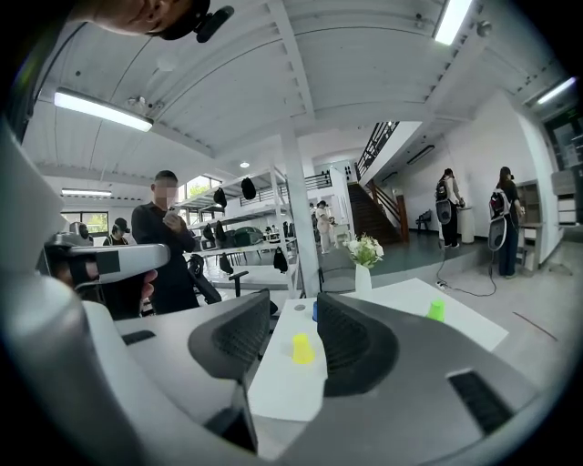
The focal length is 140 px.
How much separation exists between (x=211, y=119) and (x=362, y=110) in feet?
7.23

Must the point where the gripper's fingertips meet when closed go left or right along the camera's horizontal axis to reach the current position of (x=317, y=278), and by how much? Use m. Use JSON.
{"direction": "right", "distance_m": 0.323}

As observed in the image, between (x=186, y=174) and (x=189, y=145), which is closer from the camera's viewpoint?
(x=189, y=145)

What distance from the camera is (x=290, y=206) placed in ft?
6.20

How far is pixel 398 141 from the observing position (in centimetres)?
234.0

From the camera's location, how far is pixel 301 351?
0.33 m

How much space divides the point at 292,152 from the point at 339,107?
39.49 inches

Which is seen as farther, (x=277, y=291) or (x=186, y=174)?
(x=186, y=174)

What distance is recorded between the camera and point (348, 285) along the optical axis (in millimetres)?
1416

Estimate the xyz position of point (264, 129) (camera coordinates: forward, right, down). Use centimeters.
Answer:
(191.4, -48.2, -158.0)

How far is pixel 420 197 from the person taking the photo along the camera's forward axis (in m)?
3.07

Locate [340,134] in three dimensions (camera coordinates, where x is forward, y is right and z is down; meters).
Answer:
(4.436, 1.716, -3.510)

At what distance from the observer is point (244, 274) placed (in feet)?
4.94

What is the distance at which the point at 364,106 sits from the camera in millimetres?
1507

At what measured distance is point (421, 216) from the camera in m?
3.15

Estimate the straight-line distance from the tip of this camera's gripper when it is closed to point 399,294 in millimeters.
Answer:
746

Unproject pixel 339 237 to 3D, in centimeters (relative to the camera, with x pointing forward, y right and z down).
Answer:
(379.6, 127.7, 27.4)

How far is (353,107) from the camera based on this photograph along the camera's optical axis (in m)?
1.54

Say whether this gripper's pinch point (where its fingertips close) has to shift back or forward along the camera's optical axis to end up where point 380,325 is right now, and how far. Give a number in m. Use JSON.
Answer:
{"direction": "back", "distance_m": 0.055}

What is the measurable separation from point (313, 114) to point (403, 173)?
382.5cm

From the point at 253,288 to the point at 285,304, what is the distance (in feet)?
6.60

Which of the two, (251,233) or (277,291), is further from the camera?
(277,291)

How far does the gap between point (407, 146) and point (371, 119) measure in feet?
5.18

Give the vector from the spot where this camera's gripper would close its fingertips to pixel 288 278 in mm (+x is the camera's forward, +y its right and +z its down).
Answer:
(1326, -60, 496)

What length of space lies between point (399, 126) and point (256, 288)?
4.45m

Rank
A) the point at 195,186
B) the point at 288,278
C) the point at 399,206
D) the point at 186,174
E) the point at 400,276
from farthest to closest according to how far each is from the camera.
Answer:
1. the point at 195,186
2. the point at 399,206
3. the point at 186,174
4. the point at 400,276
5. the point at 288,278

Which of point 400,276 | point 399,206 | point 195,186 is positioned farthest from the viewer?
point 195,186
